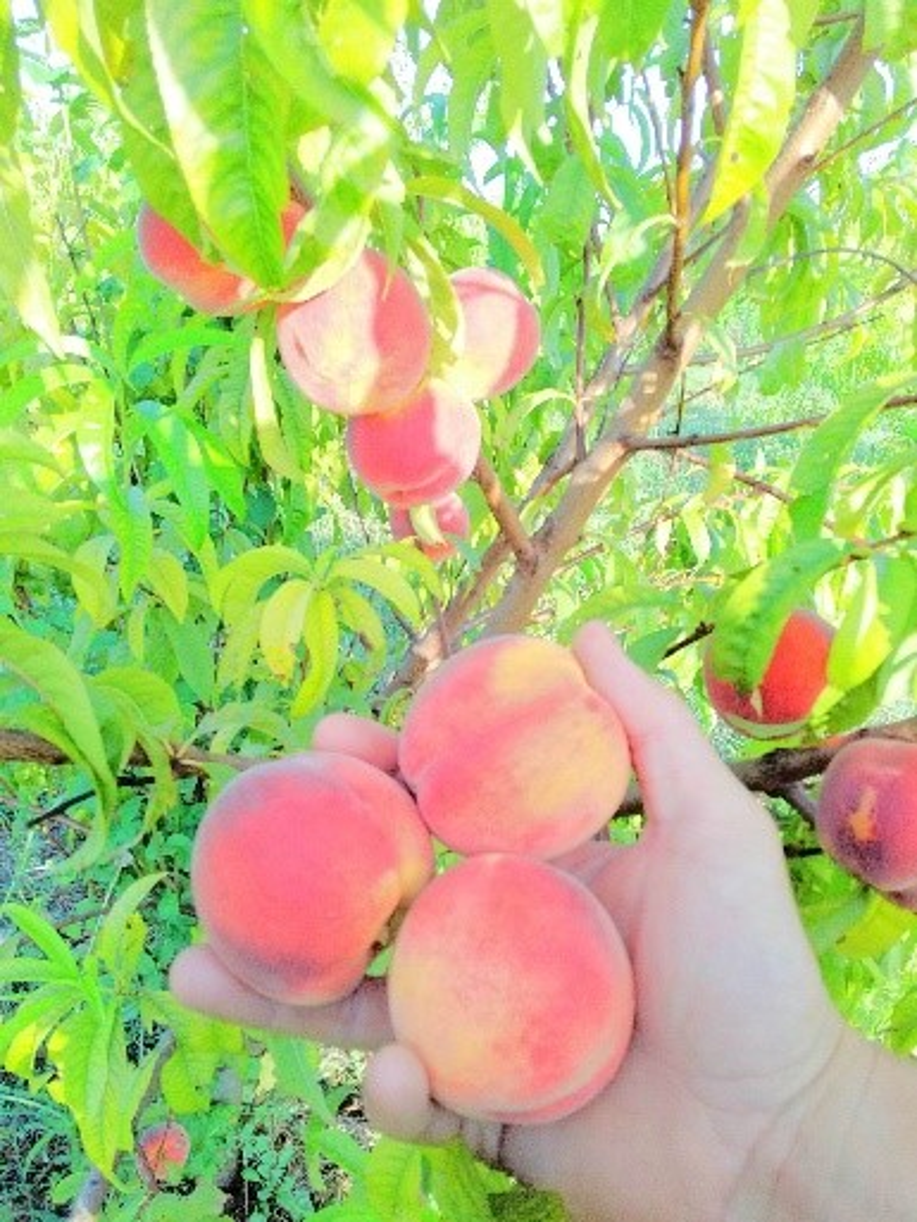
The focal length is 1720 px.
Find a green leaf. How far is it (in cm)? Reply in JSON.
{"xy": [96, 1082], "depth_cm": 63.7}
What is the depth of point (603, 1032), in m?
0.55
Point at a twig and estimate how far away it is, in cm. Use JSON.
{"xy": [503, 513], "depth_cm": 77.3}
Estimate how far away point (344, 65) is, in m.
0.40
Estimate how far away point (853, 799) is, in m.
0.60
